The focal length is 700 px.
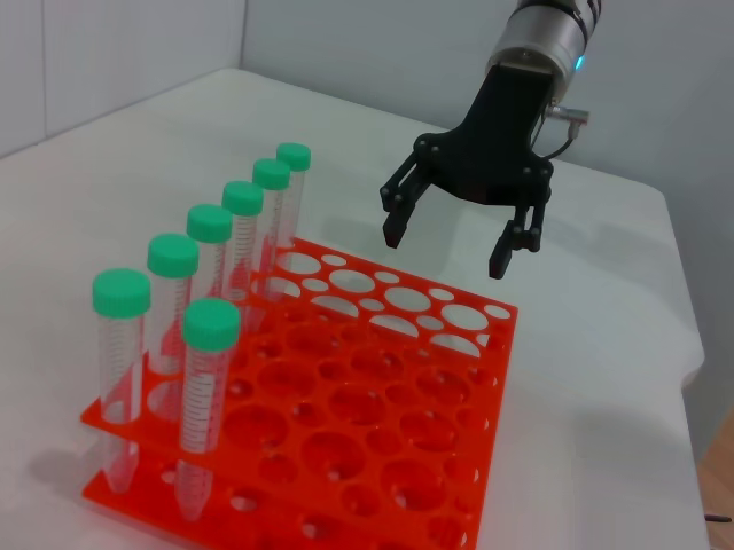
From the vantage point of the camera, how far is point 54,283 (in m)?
0.456

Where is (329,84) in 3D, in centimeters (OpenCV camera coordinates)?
(-4.0, -25.8, 93.0)

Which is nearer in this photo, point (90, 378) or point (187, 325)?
point (187, 325)

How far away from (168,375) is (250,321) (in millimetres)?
72

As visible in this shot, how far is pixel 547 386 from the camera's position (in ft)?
1.540

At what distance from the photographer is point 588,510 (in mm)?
381

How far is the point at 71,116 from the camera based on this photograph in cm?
66.0

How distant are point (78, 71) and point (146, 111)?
0.103 metres

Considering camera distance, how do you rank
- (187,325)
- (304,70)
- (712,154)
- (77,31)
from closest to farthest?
(187,325) → (77,31) → (712,154) → (304,70)

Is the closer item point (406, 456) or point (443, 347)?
point (406, 456)

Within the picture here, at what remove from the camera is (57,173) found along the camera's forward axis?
1.918 ft

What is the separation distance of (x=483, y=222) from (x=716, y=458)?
1001 millimetres

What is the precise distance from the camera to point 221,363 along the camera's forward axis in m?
0.268

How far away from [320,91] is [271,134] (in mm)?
205

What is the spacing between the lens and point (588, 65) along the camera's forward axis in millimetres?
827

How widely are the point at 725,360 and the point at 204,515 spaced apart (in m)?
0.838

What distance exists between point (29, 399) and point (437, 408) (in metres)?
0.212

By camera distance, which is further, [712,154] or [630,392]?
[712,154]

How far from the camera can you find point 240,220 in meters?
0.358

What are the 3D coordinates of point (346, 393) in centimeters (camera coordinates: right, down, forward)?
(-0.6, 5.7, 34.1)

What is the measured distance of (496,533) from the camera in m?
0.355

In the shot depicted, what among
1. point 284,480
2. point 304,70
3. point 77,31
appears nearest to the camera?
point 284,480

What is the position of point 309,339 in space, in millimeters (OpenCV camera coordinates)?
(-27, 33, 374)
